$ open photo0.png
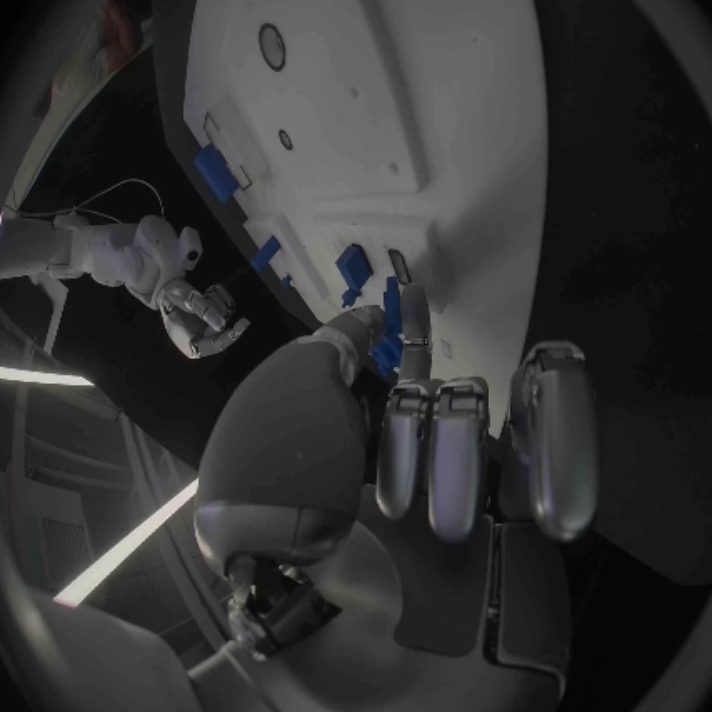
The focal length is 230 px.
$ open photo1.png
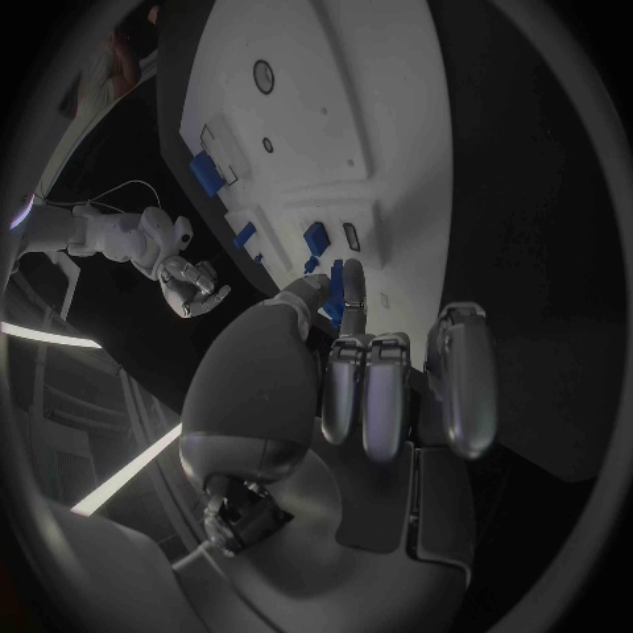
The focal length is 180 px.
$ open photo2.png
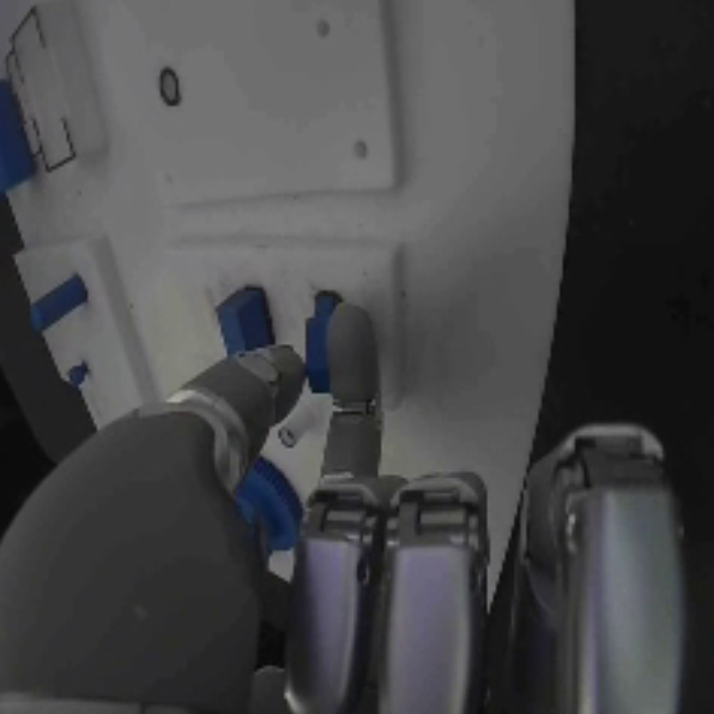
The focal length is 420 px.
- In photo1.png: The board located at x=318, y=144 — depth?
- 10.0 centimetres.
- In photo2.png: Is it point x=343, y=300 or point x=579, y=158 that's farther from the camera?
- Point x=343, y=300.
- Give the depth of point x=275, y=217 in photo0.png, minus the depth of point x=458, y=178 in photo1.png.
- 15.3 centimetres.
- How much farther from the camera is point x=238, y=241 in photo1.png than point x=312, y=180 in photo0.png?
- 11.4 centimetres.
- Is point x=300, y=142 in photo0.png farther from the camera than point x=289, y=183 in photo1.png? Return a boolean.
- False
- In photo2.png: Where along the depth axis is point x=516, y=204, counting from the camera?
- 11.6 centimetres.
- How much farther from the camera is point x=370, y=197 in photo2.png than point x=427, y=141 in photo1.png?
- 7.2 centimetres.
